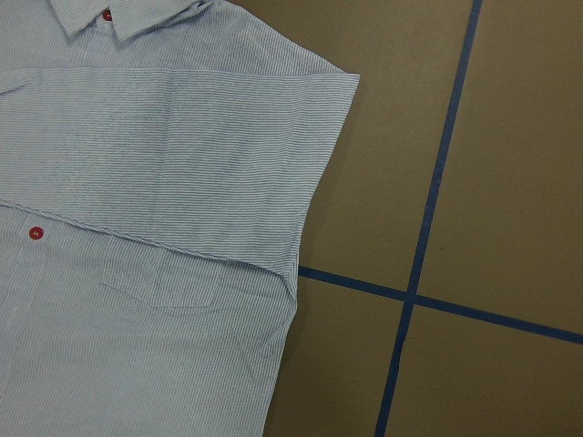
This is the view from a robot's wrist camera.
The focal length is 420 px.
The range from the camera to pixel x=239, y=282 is 42.4 centimetres.
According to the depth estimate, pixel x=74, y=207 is 42.2 centimetres from the camera.
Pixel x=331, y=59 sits 45.1 centimetres from the camera.
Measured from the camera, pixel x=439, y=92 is 45.0 centimetres away.
